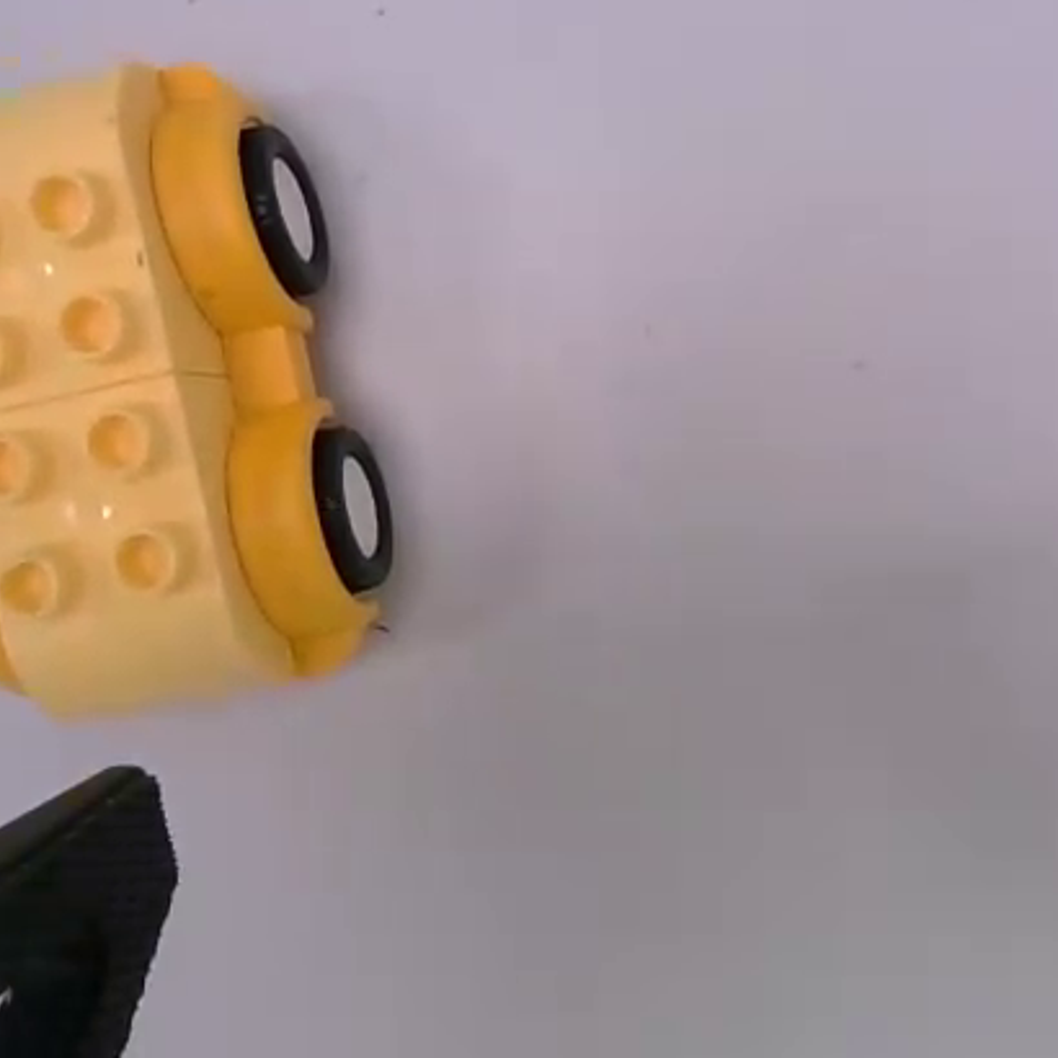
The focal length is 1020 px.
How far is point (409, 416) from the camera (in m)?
0.174
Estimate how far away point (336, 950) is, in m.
0.179
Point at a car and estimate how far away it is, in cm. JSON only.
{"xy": [101, 401], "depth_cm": 13.5}
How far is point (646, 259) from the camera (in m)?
0.173
